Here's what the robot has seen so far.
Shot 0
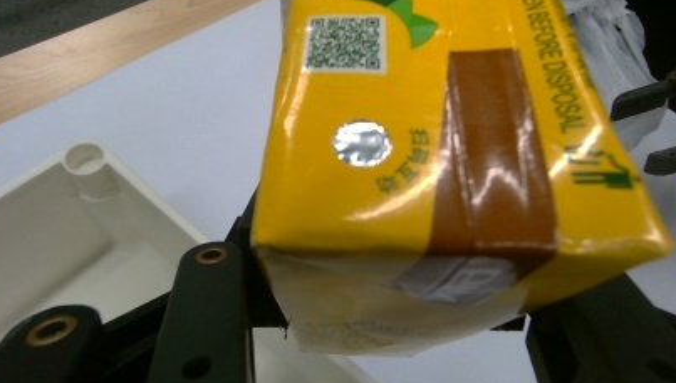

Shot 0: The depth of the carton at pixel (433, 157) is 2.0 inches.
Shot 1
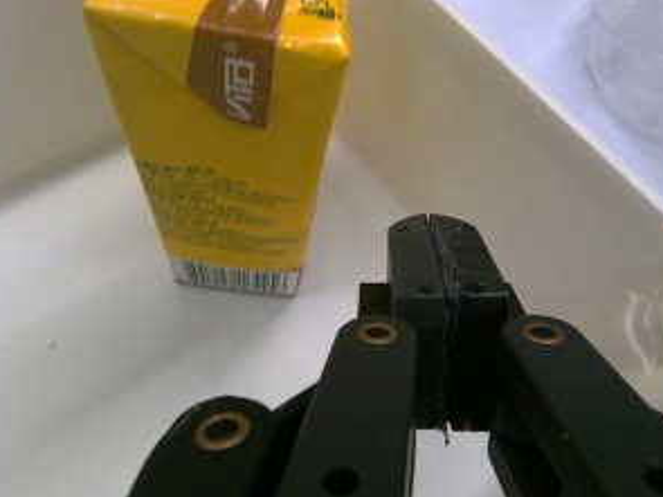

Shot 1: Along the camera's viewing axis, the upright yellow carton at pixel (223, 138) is 3.9 inches out.
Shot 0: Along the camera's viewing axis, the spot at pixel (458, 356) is 9.9 inches out.
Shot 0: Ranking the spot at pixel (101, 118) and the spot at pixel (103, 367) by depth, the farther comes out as the spot at pixel (101, 118).
